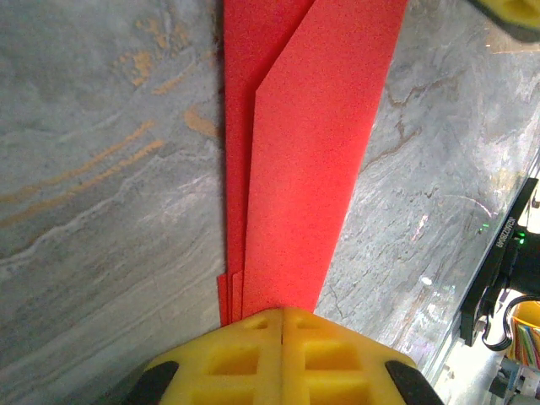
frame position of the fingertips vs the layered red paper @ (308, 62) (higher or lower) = lower
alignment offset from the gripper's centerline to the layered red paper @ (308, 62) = right 6 millimetres, up 68 millimetres
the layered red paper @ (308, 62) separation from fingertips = 70 millimetres
